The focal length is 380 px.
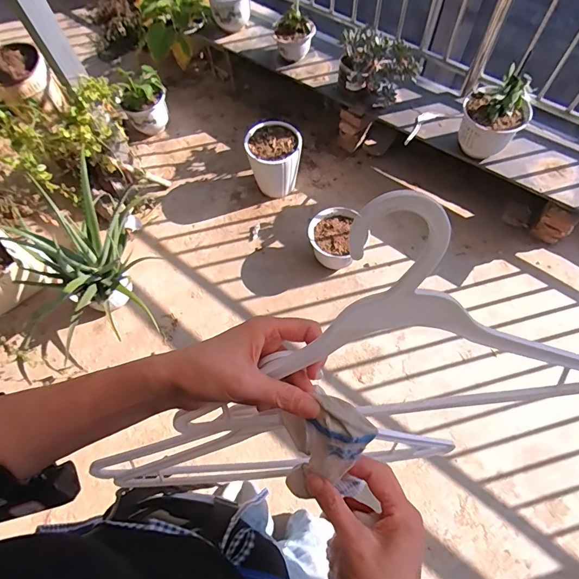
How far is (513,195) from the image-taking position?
1727 mm

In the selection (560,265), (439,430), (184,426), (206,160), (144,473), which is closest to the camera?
(184,426)

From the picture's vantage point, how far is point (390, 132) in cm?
186.6

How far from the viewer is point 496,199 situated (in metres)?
1.766

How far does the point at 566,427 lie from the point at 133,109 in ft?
7.578

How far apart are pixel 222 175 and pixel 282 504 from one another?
4.856ft

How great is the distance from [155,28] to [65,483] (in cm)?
250.2

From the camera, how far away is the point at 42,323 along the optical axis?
155.3cm

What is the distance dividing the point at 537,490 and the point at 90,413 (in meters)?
1.453

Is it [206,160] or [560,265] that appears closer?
[560,265]

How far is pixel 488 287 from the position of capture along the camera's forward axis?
1.620m

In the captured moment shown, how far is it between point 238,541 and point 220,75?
2378 mm

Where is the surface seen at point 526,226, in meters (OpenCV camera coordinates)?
(1.060, -0.283, 1.716)

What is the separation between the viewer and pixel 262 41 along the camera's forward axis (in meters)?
1.923

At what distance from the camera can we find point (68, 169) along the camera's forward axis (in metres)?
1.737

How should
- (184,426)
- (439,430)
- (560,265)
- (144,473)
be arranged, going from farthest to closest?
1. (560,265)
2. (439,430)
3. (144,473)
4. (184,426)

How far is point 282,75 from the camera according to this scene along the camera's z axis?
1.905 metres

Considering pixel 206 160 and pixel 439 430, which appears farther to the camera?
pixel 206 160

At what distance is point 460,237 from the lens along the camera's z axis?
1.688 m

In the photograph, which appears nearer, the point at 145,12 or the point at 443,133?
the point at 443,133

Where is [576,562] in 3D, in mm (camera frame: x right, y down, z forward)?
(861, 820, 1152)

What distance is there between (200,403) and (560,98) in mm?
1807

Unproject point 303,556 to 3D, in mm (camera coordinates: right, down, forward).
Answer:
(28, 525, 756)
